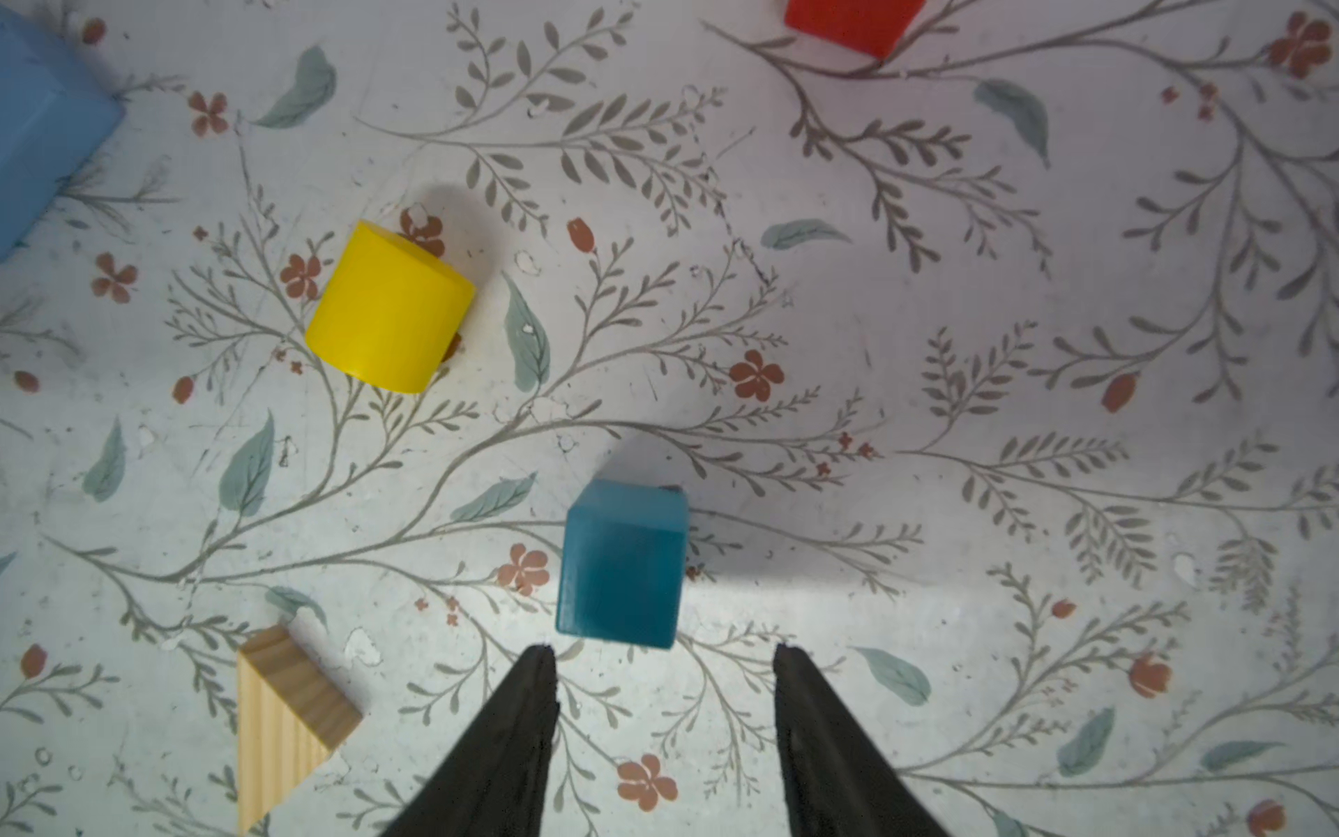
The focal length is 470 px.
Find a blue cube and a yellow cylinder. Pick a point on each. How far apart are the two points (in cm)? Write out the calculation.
Blue cube: at (625, 542), depth ≈ 11.1 cm
Yellow cylinder: at (397, 300), depth ≈ 10.9 cm
Difference across the image ≈ 7.5 cm
Depth difference = 11.1 - 10.9 = 0.2 cm
Total distance = √(difference across the image² + depth difference²) = √(7.5² + 0.2²) = 7.5 cm
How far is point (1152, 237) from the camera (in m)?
0.128
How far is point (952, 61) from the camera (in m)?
0.126
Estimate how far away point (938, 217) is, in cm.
13.0
